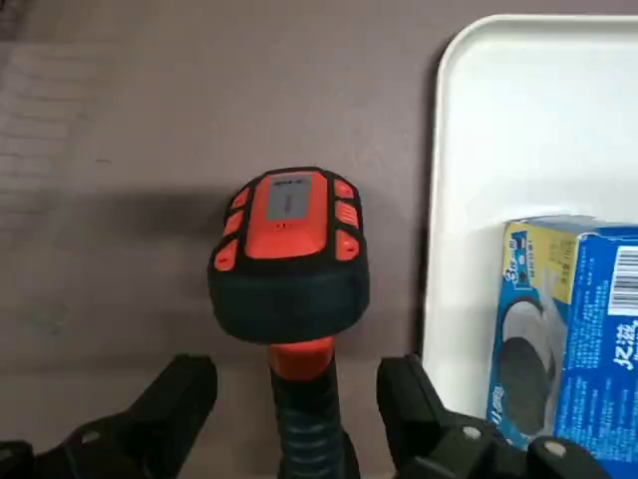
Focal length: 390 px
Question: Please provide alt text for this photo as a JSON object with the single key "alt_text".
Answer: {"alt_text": "A red and black tool with a ribbed handle stands between two black gripper fingers, beside a white container holding a blue and yellow package."}

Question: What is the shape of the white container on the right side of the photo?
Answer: Rectangular with rounded corners

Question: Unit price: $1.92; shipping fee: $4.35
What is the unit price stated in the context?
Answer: $1.92

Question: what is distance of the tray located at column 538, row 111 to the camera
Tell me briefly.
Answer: 220 millimetres, roughly.

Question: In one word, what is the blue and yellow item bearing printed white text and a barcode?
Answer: Box

